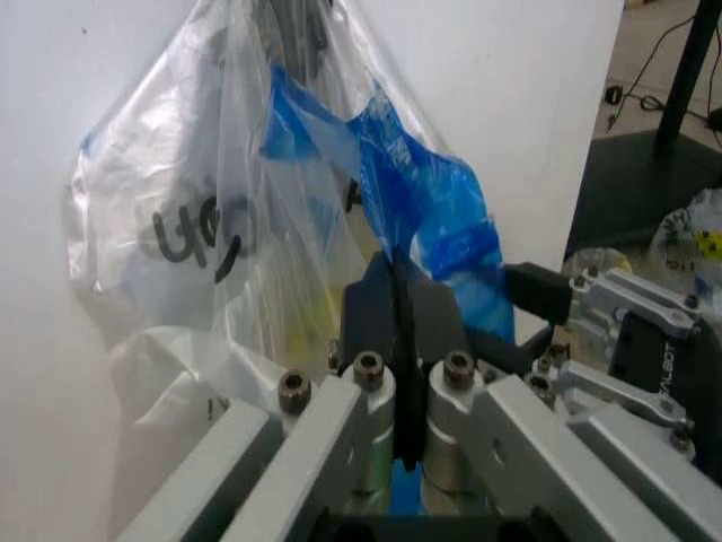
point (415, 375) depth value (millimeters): 94
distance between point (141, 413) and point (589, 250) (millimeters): 972
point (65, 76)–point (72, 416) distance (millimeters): 201
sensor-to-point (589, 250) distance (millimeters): 903
